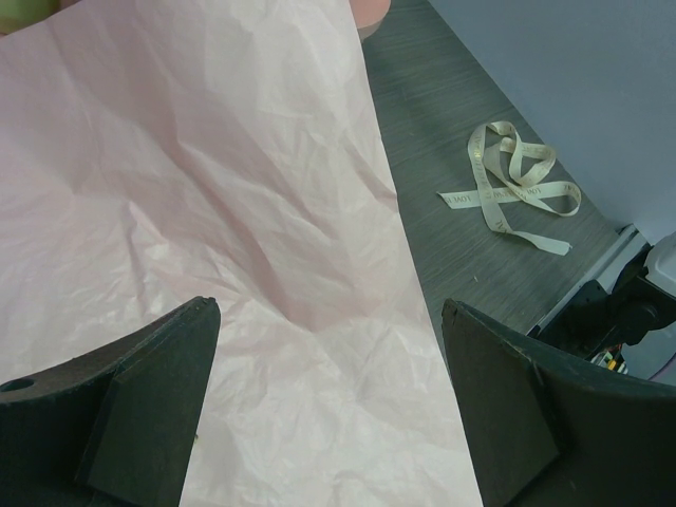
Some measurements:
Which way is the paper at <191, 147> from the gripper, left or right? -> left
